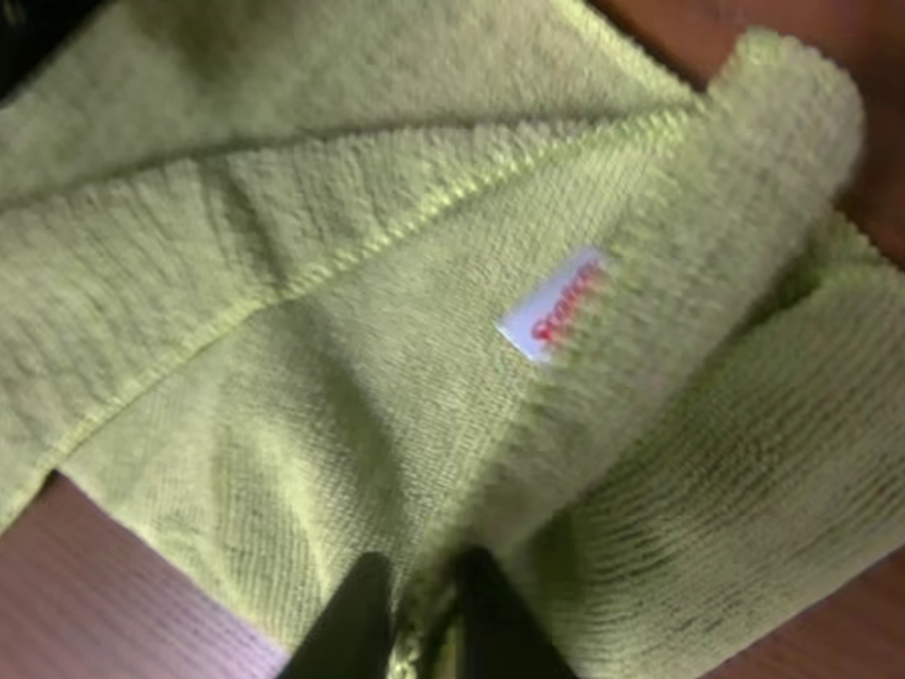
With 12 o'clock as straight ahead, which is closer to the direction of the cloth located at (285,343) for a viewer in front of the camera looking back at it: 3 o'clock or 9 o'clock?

3 o'clock

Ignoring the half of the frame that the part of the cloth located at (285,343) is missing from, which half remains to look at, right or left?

left

